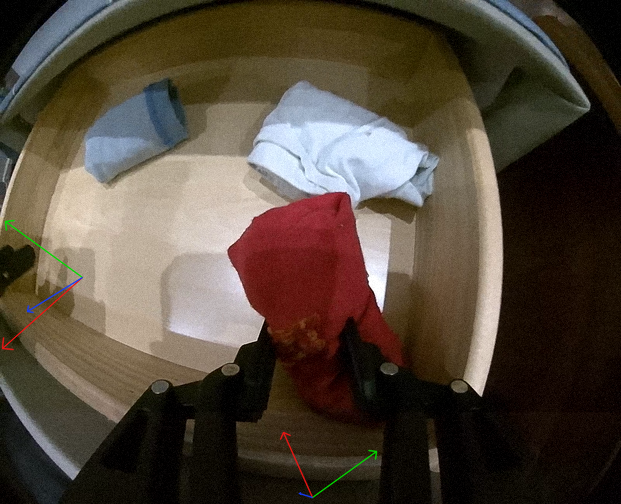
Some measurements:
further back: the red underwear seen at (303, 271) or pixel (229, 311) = Pixel (229, 311).
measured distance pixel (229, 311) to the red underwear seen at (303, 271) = 9 cm.
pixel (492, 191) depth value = 9 cm.
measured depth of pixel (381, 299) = 15 cm.
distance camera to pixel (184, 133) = 16 cm.
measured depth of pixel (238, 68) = 17 cm.
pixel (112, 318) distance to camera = 14 cm.
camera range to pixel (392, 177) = 13 cm.
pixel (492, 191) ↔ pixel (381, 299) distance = 10 cm.
